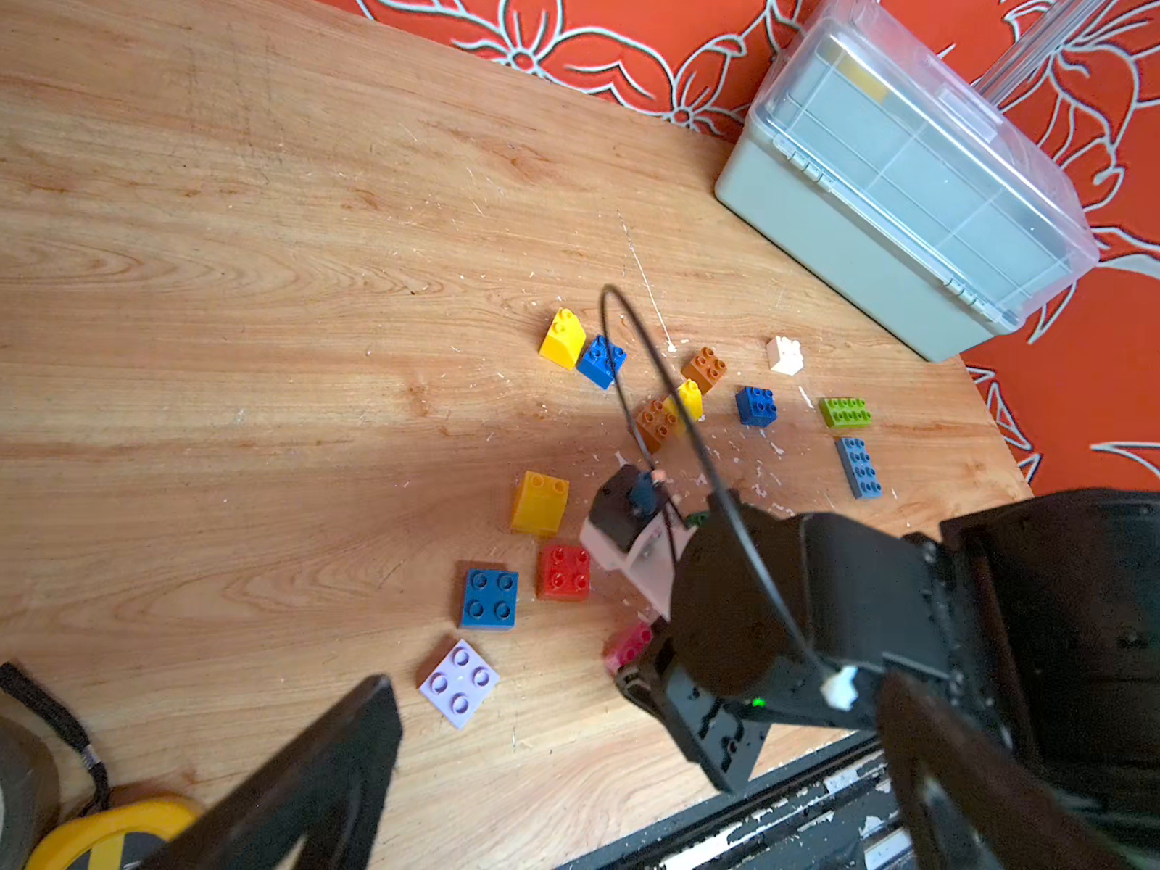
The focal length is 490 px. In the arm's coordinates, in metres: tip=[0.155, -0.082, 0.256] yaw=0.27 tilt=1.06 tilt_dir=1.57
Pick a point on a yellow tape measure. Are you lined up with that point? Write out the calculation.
Yellow tape measure: pixel (106, 841)
Where the gripper would land if it went straight down: (463, 715)
Offset right in the picture ~ -0.134 m
Offset up in the picture ~ -0.042 m
Picture right, in the arm's axes = (cos(yaw), sin(yaw)) = (cos(0.27), sin(0.27)) = (0.964, 0.267)
Picture up, in the arm's axes = (-sin(yaw), cos(yaw)) = (-0.267, 0.964)
Move = offset right * picture right + offset up * picture up = -0.134 * (0.964, 0.267) + (-0.042) * (-0.267, 0.964) = (-0.118, -0.076) m
Goal = tip + move = (0.155, -0.082) + (-0.118, -0.076) = (0.037, -0.158) m
Distance to move = sqrt((-0.118)**2 + (-0.076)**2) = 0.140 m
Lined up (within 0.02 m)? 0.140 >= 0.02, so no
